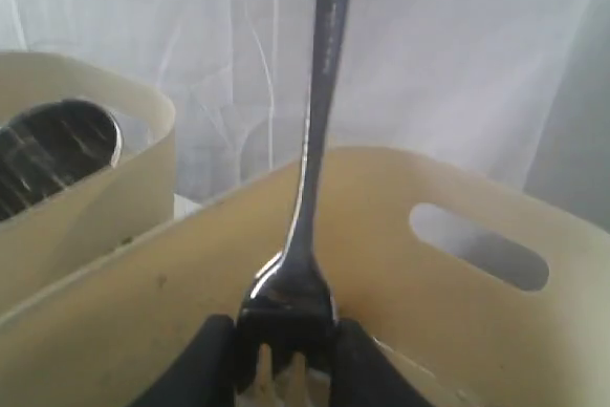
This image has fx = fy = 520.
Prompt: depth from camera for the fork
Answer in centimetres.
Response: 11.2

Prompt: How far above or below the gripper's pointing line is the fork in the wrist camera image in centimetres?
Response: 1.3 up

